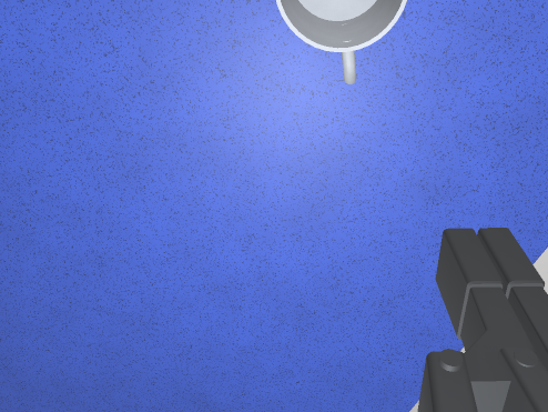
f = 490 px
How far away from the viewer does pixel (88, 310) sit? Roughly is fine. 65 centimetres
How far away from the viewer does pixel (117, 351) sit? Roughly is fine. 68 centimetres
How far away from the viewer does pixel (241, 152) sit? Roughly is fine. 51 centimetres
